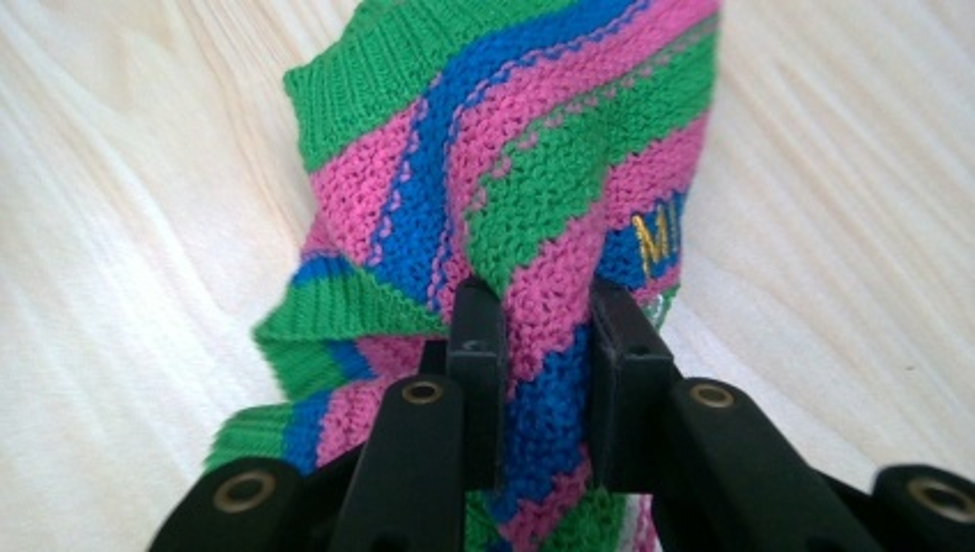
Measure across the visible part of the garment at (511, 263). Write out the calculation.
True size ≈ 10.0 cm
Endpoints: (309, 237), (674, 285)
Size in the image = √((674 − 309)² + (285 − 237)²) = 368 px
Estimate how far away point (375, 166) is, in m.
0.114
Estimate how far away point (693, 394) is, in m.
0.069
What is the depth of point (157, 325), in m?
0.146
